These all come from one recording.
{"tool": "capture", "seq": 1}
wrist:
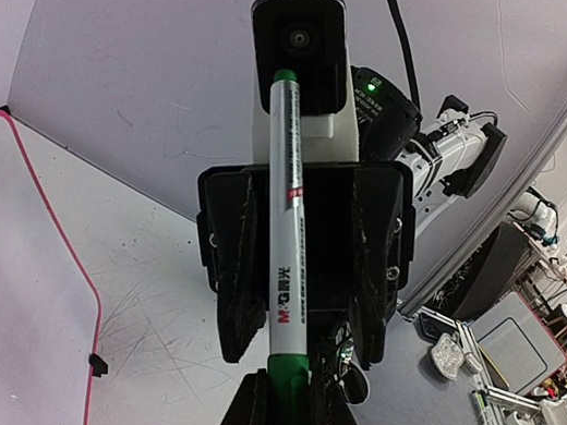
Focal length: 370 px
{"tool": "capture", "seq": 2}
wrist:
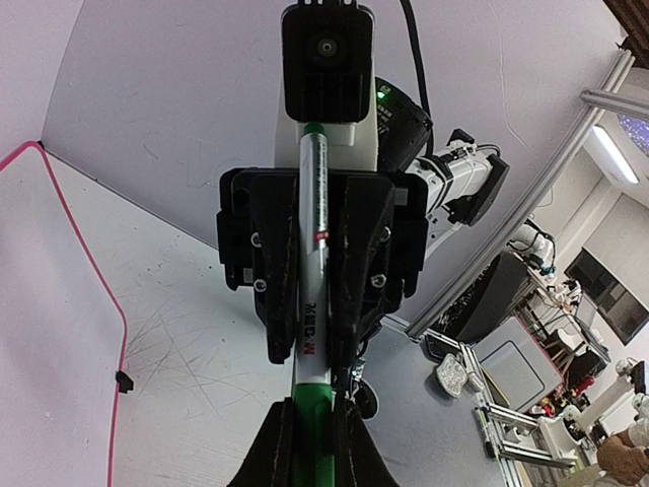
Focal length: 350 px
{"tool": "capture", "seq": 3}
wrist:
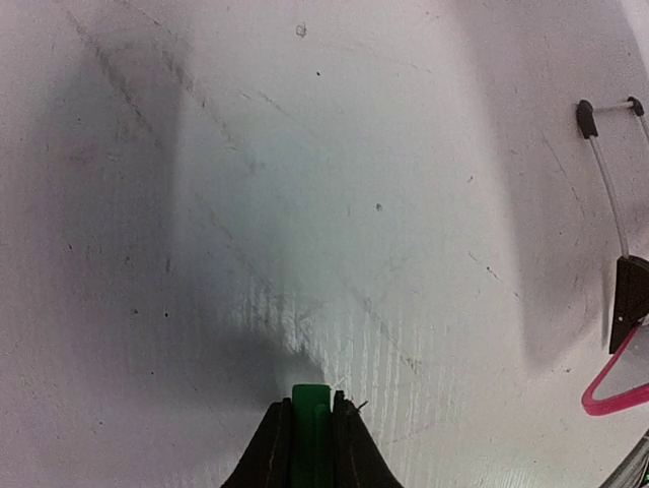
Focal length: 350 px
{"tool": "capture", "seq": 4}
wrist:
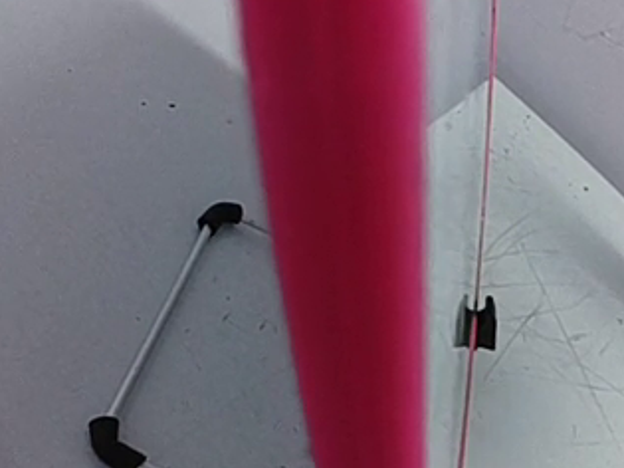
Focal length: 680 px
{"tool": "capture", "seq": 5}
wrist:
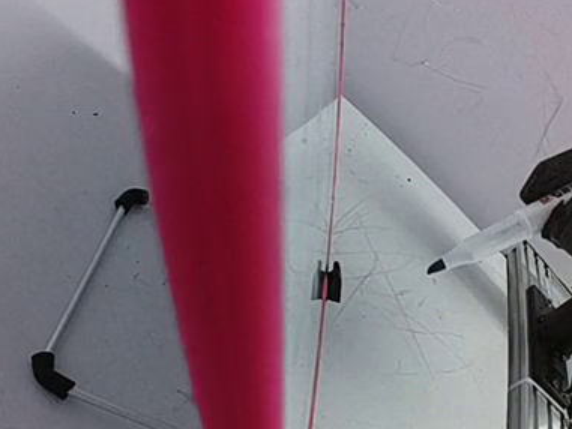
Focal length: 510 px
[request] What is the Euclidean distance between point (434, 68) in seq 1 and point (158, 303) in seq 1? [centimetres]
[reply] Looks like 61.7 cm.
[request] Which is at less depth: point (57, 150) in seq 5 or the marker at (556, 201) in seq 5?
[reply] Pretty sure it's the marker at (556, 201) in seq 5.
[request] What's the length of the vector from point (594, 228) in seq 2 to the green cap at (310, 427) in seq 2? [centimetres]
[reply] About 615.6 cm apart.
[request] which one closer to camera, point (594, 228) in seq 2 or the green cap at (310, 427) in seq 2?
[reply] It looks like the green cap at (310, 427) in seq 2 is nearer.
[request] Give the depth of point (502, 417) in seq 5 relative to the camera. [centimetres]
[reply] Around 43.9 cm.
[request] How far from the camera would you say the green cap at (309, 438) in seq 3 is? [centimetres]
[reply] Its depth is about 7.2 cm.
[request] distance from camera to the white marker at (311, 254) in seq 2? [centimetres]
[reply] Depth: 10.7 cm.
